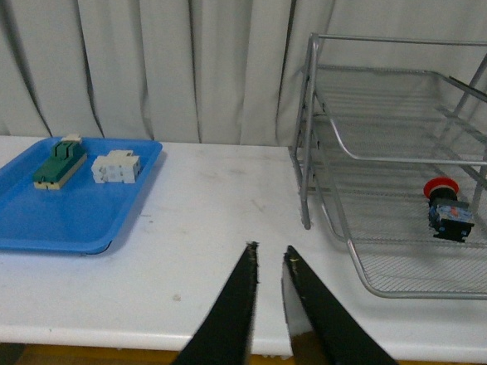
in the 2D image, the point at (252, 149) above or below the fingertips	above
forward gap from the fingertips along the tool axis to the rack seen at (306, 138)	0.401 m
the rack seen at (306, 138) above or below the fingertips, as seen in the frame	above
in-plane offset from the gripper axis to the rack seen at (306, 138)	right: 0.103 m, down: 0.140 m
